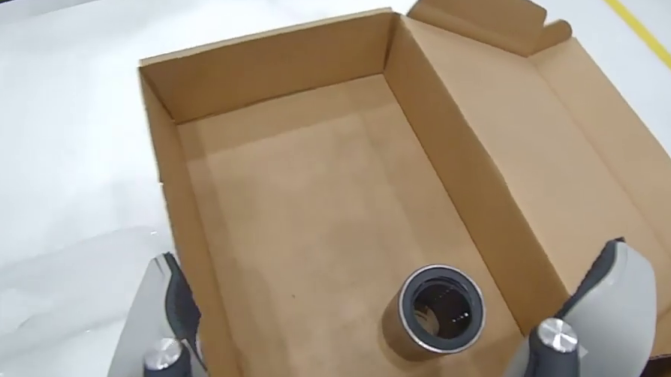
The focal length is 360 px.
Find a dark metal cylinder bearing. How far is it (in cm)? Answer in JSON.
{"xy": [436, 315], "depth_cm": 24.2}
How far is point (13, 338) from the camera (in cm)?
24.0
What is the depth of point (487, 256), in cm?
28.7
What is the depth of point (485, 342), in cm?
26.7
